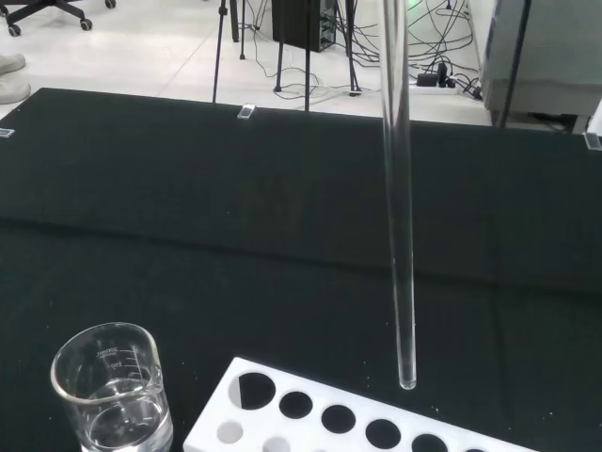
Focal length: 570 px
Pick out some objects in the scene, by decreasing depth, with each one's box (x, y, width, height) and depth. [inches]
black computer tower: [272, 0, 64, 52]; 112.8 in
black power adapter: [417, 73, 21, 14]; 104.0 in
black power adapter: [436, 63, 12, 25]; 102.6 in
white power strip: [409, 85, 52, 11]; 101.8 in
black tripod: [274, 0, 87, 96]; 99.7 in
glass beaker: [51, 323, 122, 129]; 16.8 in
white power strip: [183, 358, 346, 94]; 14.8 in

